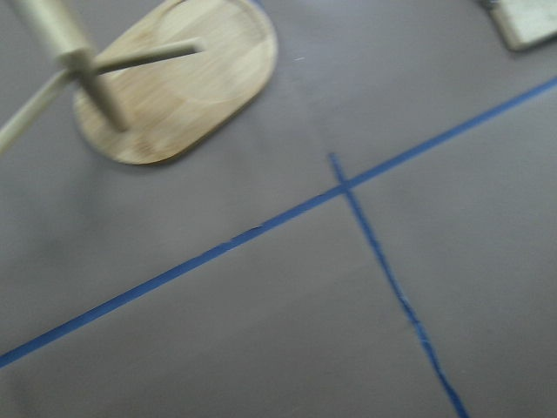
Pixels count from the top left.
The spot at (x=36, y=258) lies at roughly 0.388 m from the camera.
The spot at (x=117, y=55) is at a depth of 0.417 m.
When the spot at (x=46, y=246) and the spot at (x=443, y=43) are compared by distance to the camera, the closer is the spot at (x=46, y=246).
